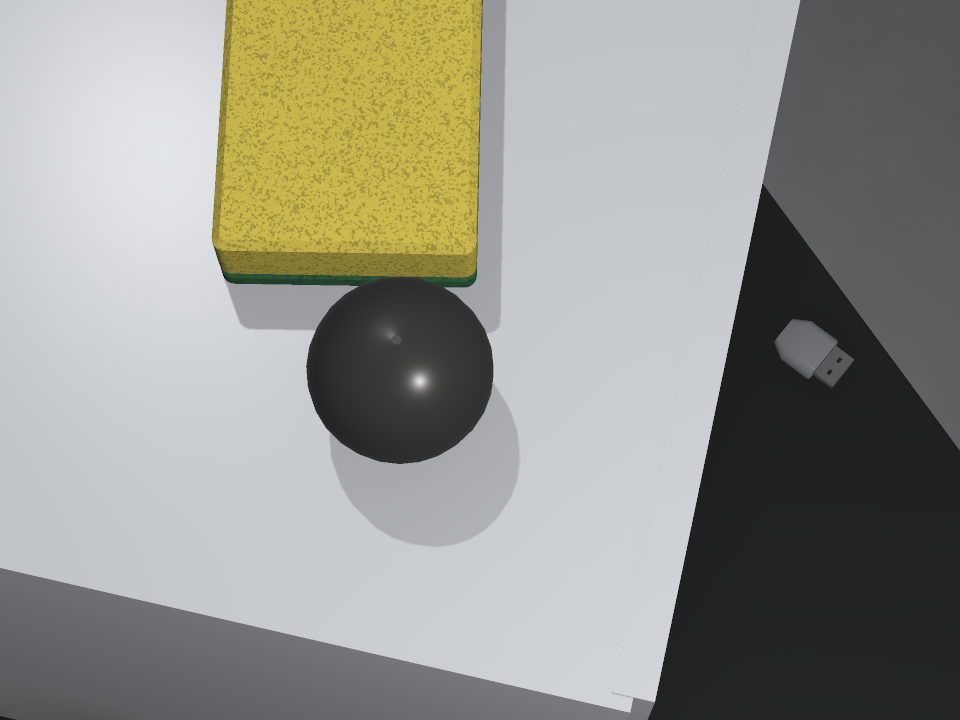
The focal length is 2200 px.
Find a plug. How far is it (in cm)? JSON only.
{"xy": [812, 352], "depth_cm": 83.9}
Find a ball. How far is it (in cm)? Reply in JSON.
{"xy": [400, 370], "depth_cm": 48.1}
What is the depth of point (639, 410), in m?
0.52
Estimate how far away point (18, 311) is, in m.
0.53
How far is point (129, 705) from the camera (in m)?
0.69
